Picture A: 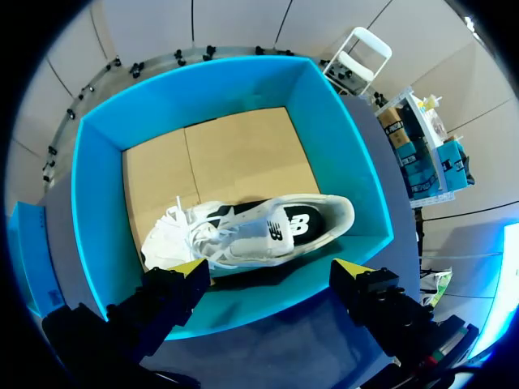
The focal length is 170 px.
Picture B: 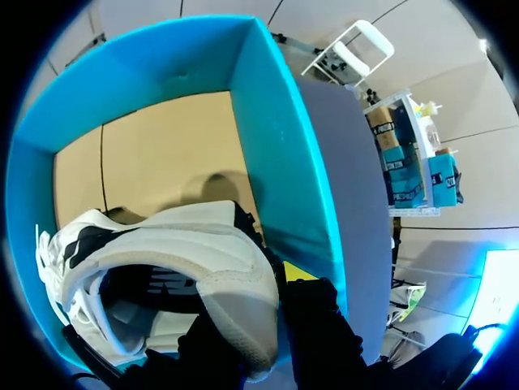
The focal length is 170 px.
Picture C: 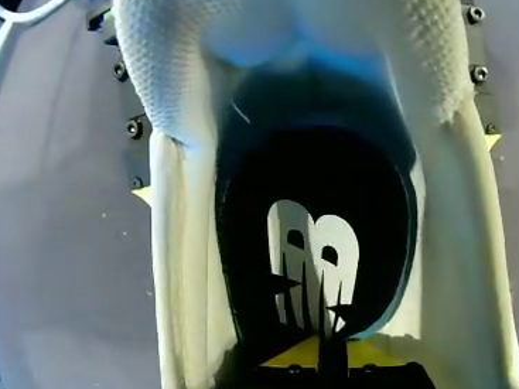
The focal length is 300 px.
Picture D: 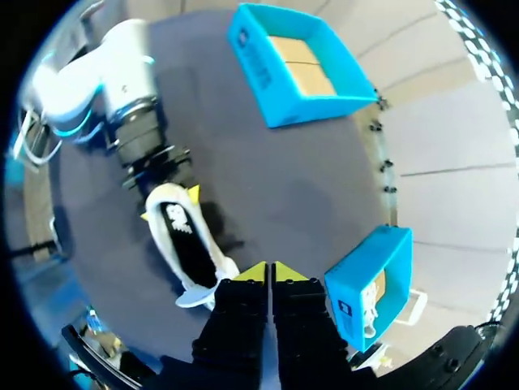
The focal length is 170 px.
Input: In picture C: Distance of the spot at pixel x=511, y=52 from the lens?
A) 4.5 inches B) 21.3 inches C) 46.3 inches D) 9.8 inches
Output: A) 4.5 inches
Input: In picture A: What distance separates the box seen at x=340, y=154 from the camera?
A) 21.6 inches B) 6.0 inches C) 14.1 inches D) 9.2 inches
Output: D) 9.2 inches
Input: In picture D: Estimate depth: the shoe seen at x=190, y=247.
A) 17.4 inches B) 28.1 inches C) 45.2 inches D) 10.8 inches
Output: D) 10.8 inches
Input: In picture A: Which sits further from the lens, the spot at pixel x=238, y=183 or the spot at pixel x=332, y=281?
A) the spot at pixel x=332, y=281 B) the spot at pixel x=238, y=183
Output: B) the spot at pixel x=238, y=183
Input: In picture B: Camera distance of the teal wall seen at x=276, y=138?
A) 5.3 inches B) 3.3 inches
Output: A) 5.3 inches
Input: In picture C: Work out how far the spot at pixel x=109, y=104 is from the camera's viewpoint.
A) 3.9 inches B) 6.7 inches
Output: B) 6.7 inches
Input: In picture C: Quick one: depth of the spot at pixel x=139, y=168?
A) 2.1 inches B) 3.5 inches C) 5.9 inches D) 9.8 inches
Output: B) 3.5 inches
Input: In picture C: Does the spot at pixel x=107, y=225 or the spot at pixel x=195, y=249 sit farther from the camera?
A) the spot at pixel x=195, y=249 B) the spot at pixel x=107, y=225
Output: B) the spot at pixel x=107, y=225
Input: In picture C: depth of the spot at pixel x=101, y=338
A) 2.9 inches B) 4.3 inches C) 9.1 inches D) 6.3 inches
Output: D) 6.3 inches
